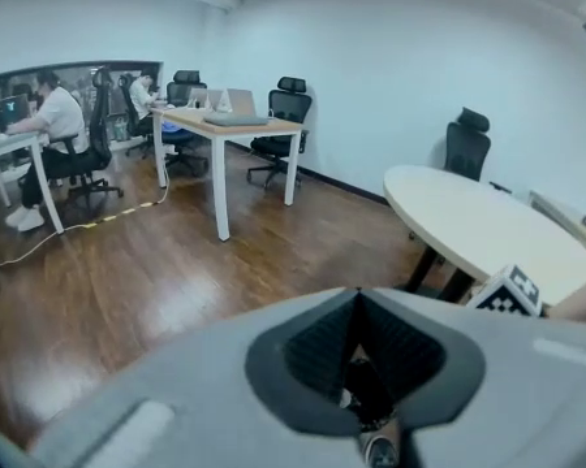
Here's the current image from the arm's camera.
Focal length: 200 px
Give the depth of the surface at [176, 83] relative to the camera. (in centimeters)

168.4 centimeters

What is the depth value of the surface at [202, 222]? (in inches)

55.7 inches

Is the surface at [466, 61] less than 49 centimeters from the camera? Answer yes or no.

no

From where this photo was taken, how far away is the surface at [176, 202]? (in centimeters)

157.1 centimeters

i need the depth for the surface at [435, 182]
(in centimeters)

63.2 centimeters

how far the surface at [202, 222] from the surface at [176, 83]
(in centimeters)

164.2 centimeters

